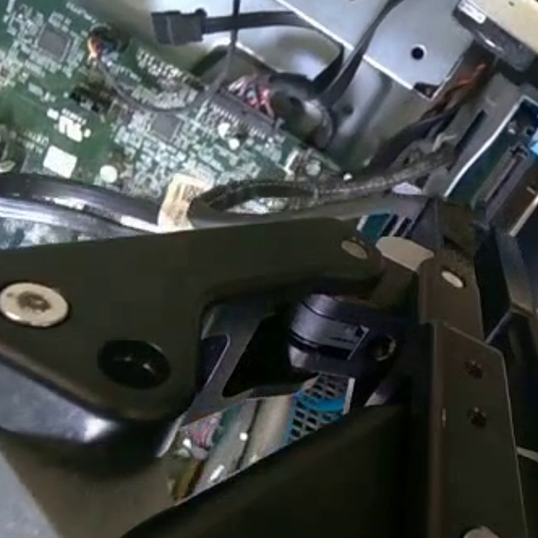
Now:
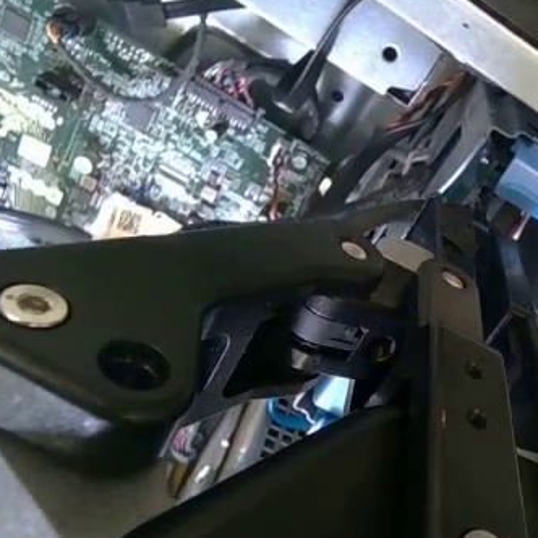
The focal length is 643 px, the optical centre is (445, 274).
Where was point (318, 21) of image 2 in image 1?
[357, 24]
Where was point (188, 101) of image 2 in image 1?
[212, 113]
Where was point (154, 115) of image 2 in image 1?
[178, 127]
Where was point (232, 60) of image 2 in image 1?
[255, 74]
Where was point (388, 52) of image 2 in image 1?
[415, 52]
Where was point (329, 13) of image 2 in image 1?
[368, 17]
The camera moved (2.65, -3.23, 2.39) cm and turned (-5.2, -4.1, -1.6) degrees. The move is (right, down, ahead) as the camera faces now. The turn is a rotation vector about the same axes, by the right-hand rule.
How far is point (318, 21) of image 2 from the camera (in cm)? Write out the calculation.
In image 1: (357, 24)
Lens distortion: small
Without the rotation = (357, 24) rotated by (5.2, 4.1, 1.6) degrees = (409, -46)
Parallax in x = 409 - 318 = 91 px
Pixels from centre = 409 - 445 = -36 px
Depth = (focal length × move right - pixels from centre × move ahead) / parallax = (643 × 2.65 - (-36) × 2.39) / 91 = (1703.95 - (-86.04)) / 91 = 1789.99 / 91 = 19.7 cm
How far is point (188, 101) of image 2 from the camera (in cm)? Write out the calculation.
In image 1: (212, 113)
Lens distortion: small
Without the rotation = (212, 113) rotated by (5.2, 4.1, 1.6) degrees = (263, 48)
Parallax in x = 263 - 188 = 75 px
Pixels from centre = 263 - 445 = -182 px
Depth = (focal length × move right - pixels from centre × move ahead) / parallax = (643 × 2.65 - (-182) × 2.39) / 75 = (1703.95 - (-434.98)) / 75 = 2138.93 / 75 = 28.5 cm
